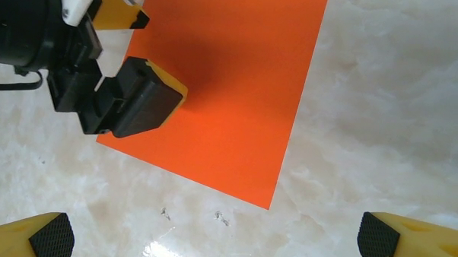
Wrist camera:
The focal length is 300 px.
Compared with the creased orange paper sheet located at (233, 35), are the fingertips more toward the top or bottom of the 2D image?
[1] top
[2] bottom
2
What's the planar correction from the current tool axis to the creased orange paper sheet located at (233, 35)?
Right: 0.018 metres, then up: 0.018 metres.
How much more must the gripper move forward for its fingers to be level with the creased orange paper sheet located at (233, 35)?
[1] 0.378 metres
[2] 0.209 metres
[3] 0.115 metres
2
